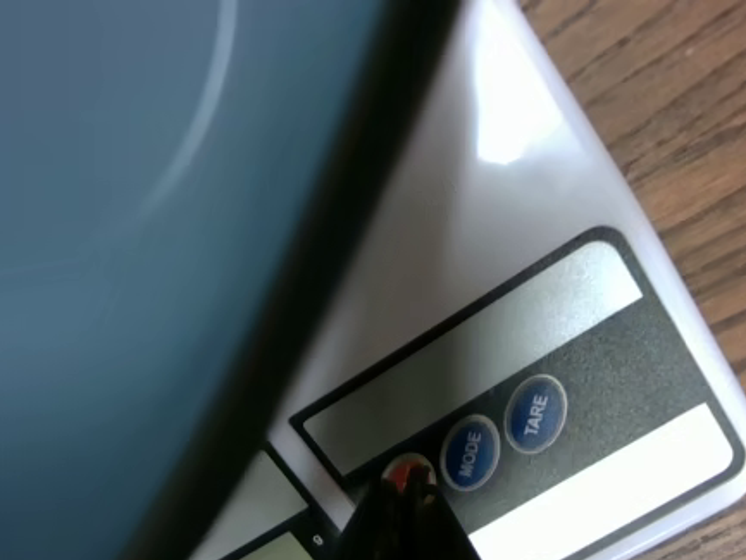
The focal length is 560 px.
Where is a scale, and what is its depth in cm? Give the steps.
Pixel: (515, 360)
Edges: (331, 307), (725, 506)
Size in the image = √((725 − 331)² + (506 − 307)²) = 441 px
Real size ≈ 8.4 cm
Distance from the camera = focal length × real size / size in the image = 560 × 8.4 / 441 = 10.7 cm
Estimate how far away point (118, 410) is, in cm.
11.0
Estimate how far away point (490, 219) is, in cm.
9.6
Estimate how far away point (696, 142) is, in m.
0.112
